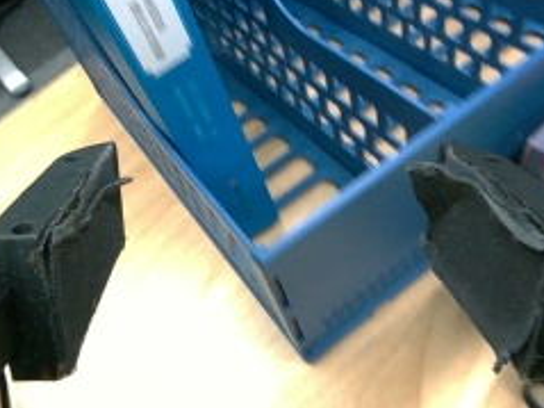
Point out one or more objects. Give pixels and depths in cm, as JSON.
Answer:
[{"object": "rack", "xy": [351, 258], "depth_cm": 19.2}, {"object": "blue book", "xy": [149, 42], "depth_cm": 16.2}]

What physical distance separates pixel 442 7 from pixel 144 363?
0.24m

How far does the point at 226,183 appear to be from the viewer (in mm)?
230

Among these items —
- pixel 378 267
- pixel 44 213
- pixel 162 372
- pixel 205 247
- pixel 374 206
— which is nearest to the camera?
pixel 44 213

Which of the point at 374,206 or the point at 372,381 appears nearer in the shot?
the point at 374,206

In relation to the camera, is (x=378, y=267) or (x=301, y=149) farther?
(x=301, y=149)

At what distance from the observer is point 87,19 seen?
0.17 metres

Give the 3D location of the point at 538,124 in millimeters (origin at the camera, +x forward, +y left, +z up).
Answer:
(218, -114, 35)

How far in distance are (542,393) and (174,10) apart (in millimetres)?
189

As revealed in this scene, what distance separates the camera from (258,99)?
330 millimetres

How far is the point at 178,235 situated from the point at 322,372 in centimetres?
11.3

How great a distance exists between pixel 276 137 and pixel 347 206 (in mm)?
154

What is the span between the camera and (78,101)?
0.38 m

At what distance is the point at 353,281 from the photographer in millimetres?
206

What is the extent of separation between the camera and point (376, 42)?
0.33 metres

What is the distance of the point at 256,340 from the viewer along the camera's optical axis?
0.24 meters

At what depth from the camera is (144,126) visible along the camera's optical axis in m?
0.23

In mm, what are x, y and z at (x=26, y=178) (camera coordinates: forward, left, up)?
(341, 175, 18)
